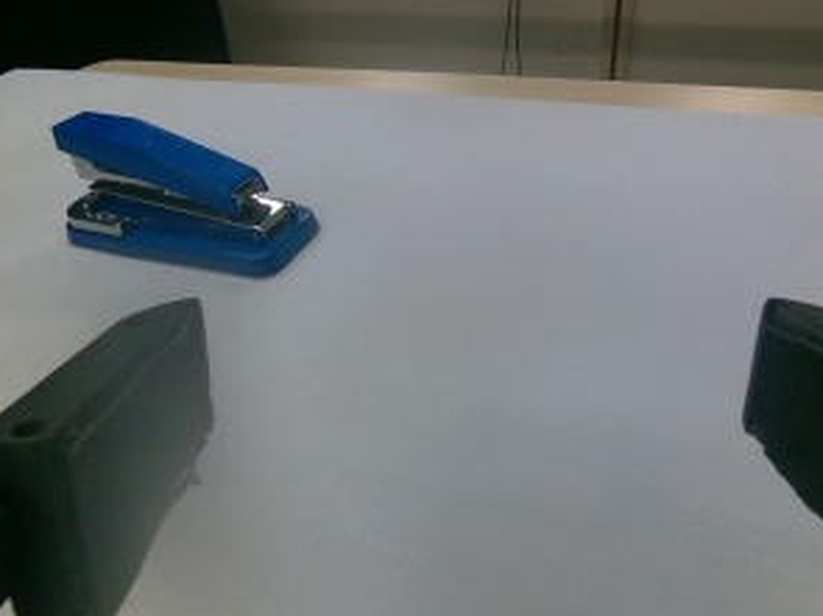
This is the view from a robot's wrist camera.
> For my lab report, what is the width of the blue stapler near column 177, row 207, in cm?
5.6
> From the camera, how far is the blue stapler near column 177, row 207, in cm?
29.0
